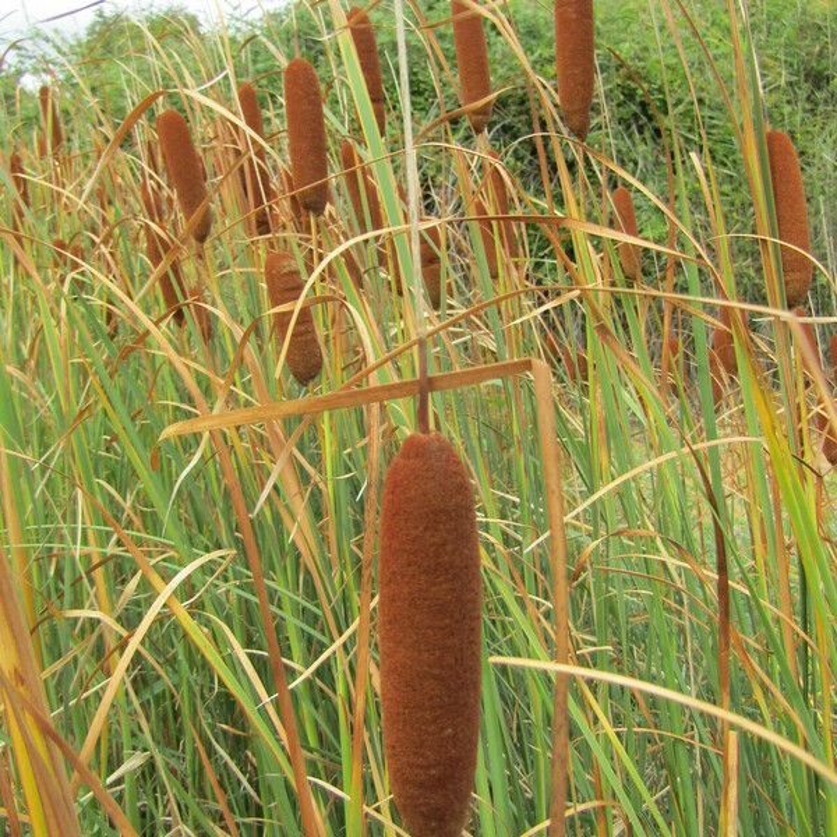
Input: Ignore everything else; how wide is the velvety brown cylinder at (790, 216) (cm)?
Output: 2.6 centimetres.
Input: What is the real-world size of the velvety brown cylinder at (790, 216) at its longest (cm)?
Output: 14.5 centimetres.
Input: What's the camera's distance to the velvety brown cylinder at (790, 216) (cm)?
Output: 154.2 centimetres.
